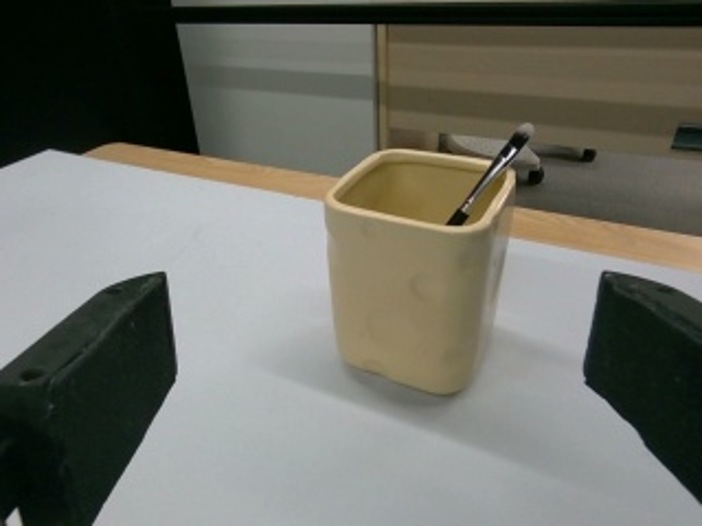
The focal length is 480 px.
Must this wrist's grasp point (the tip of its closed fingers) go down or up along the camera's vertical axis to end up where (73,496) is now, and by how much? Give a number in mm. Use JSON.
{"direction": "down", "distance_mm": 25}

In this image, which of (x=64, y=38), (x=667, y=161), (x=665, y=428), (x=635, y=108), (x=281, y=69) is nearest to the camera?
(x=665, y=428)

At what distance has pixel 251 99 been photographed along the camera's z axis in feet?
5.572

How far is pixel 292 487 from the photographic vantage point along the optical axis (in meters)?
0.219

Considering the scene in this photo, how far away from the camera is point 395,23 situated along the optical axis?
104.8cm

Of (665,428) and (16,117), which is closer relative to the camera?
(665,428)

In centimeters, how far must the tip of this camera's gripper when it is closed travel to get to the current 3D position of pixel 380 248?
10.6

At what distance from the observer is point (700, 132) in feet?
3.837

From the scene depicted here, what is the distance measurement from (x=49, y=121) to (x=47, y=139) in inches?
1.93

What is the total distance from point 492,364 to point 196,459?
0.169 m

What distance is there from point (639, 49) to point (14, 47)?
5.050ft

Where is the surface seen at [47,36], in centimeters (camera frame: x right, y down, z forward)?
(-81.7, -61.0, 125.0)

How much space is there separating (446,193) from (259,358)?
0.148 metres

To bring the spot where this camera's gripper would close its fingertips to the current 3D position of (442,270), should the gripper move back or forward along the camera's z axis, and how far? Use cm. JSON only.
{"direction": "forward", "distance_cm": 9.7}

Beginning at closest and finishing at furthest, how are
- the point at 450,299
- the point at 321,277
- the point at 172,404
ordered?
the point at 450,299, the point at 172,404, the point at 321,277

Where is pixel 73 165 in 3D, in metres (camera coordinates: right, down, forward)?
(-0.350, -0.123, 0.588)

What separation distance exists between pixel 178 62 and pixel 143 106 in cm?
18.1

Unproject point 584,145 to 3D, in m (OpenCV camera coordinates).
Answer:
(0.641, -0.322, 1.320)

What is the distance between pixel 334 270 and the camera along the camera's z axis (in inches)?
9.62

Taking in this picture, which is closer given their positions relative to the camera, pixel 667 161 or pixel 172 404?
pixel 172 404

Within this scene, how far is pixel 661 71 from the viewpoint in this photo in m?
1.136

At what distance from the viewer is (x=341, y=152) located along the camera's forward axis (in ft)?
5.392

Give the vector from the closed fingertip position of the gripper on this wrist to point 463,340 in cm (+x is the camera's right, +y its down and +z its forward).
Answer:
(4.9, 3.1, 12.1)

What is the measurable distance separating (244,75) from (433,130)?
2.268ft

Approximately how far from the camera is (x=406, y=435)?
0.789 feet

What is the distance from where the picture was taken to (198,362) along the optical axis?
0.951 feet

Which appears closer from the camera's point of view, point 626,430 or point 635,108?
point 626,430
